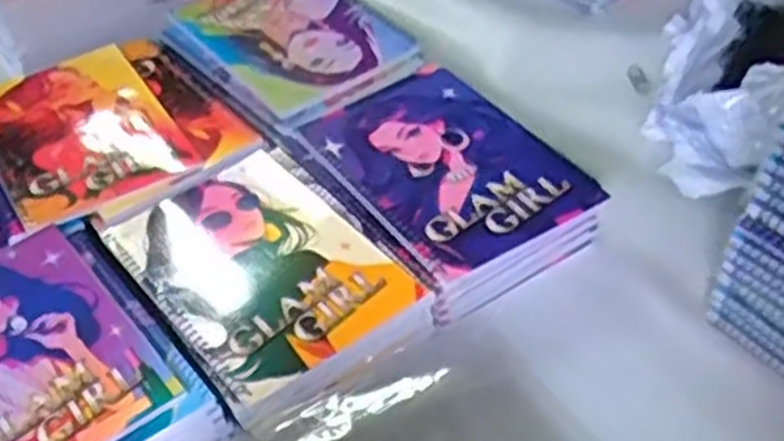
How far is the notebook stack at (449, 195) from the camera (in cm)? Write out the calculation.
Opposite edges: (382, 88), (533, 277)
True size ≈ 18.7 cm
Size in pixels = sqrt((533 - 382)^2 + (277 - 88)^2) = 242 px
Focal length ≈ 900 px
Distance = focal length * true size / size in pixels = 900 * 18.7 / 242 = 69.5 cm
